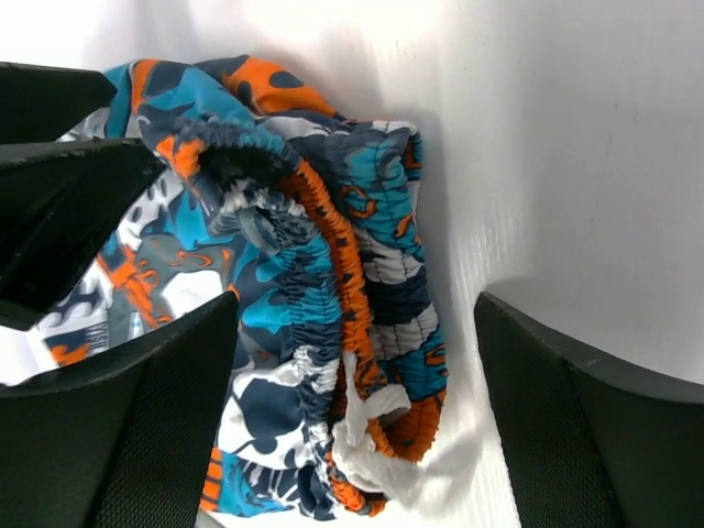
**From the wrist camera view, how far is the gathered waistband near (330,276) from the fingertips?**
0.015 meters

